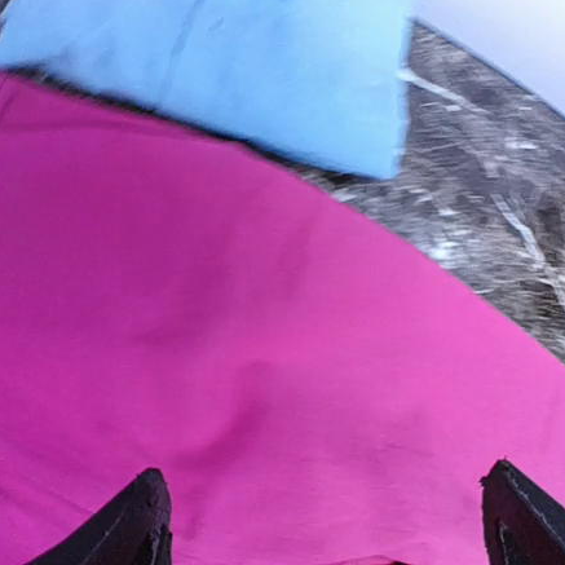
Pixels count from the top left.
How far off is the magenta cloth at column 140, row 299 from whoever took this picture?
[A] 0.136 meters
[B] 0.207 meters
[B] 0.207 meters

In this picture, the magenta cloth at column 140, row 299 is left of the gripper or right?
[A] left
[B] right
[A] left

